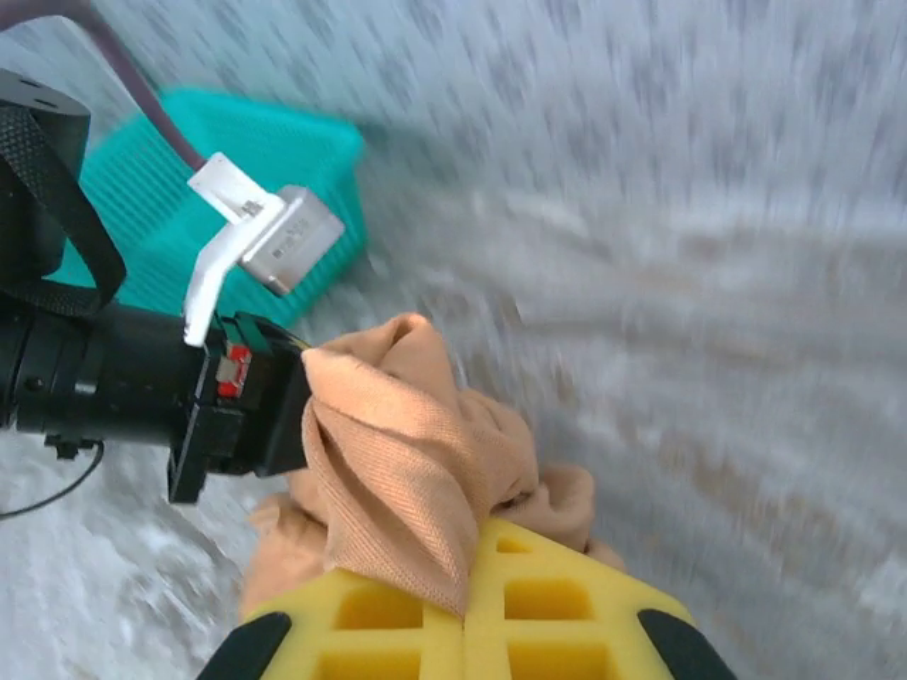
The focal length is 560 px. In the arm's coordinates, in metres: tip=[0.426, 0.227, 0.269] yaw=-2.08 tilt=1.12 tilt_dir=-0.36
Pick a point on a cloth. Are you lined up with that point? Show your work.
Cloth: at (417, 456)
Going straight down, the gripper lands at: (461, 550)
Error right in the picture ≈ 0.000 m
Error up in the picture ≈ 0.006 m
Picture right, in the arm's axes = (cos(yaw), sin(yaw)) = (cos(-2.08), sin(-2.08)) = (-0.487, -0.873)
Picture up, in the arm's axes = (-sin(yaw), cos(yaw)) = (0.873, -0.487)
Move = error right · picture right + error up · picture up = 0.000 · (-0.487, -0.873) + 0.006 · (0.873, -0.487) = (0.005, -0.003) m
Goal = tip + move = (0.426, 0.227) + (0.005, -0.003) = (0.431, 0.224) m
Length of the move = √(0.005² + (-0.003)²) = 0.006 m
Lined up (within 0.02 m)? 0.006 < 0.02, so yes
